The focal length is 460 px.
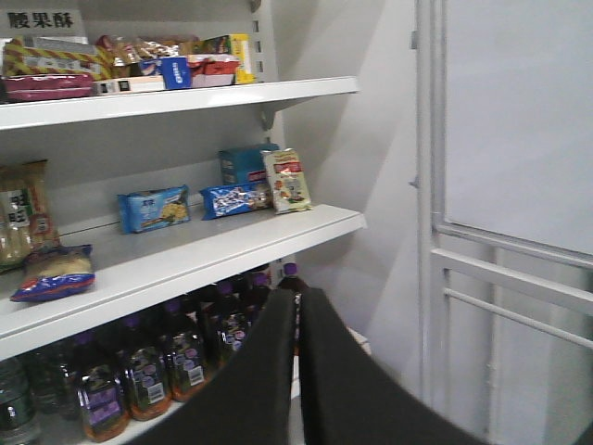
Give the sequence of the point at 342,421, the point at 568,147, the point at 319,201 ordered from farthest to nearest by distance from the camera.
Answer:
the point at 319,201 > the point at 568,147 > the point at 342,421

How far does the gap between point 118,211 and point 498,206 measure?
832 mm

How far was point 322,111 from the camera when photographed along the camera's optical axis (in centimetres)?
131.4

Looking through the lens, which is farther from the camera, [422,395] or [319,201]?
[319,201]

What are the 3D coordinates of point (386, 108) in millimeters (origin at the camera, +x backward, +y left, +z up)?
(-1112, -216, 240)

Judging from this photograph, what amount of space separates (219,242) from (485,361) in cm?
59.4

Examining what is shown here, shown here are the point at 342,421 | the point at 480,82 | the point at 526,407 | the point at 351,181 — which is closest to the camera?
the point at 342,421

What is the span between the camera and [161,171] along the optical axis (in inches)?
44.04

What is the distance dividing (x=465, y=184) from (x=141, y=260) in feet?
1.916

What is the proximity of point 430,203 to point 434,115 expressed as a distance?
4.79 inches

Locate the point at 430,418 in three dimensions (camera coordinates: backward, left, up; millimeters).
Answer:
(-65, -19, -30)

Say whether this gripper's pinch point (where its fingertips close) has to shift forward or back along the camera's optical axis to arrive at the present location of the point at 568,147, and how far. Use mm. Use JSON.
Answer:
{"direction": "forward", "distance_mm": 346}

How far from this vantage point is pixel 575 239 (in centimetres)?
47.7

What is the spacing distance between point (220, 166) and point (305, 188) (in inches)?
10.00

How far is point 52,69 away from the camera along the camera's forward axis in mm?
785

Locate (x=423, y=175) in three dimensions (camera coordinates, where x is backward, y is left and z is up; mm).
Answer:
(-648, -178, 45)

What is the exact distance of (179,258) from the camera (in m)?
0.846

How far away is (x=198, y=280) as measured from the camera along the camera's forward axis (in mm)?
784

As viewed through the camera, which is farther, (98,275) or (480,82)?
(98,275)

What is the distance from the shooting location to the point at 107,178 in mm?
1039

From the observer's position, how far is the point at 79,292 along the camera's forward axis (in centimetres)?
72.1

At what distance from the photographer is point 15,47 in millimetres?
778

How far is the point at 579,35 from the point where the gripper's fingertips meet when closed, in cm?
45.8

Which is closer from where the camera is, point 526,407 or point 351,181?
point 526,407

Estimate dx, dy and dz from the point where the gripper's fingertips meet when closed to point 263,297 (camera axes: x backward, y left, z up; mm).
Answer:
(-863, 74, -163)

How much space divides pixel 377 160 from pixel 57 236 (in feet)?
2.438

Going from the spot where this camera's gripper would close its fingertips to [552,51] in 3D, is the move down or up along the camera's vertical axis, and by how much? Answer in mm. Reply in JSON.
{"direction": "up", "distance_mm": 187}
